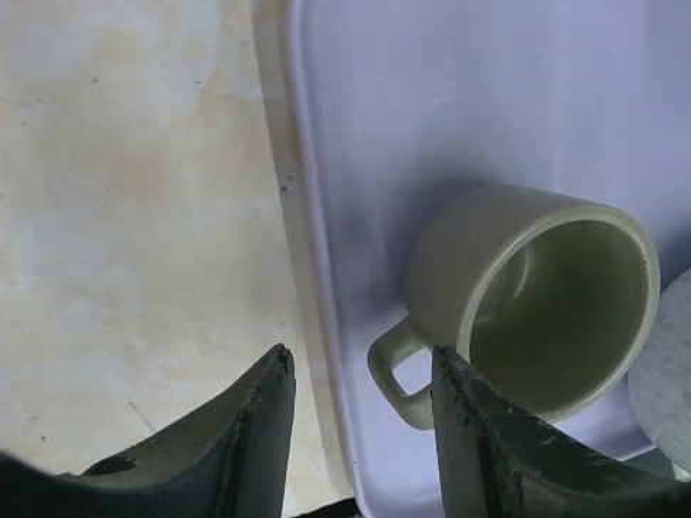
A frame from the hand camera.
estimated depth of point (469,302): 14.3 cm
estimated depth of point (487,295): 19.7 cm
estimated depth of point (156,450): 8.1 cm
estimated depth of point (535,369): 17.8 cm
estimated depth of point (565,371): 17.4 cm
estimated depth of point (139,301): 16.8 cm
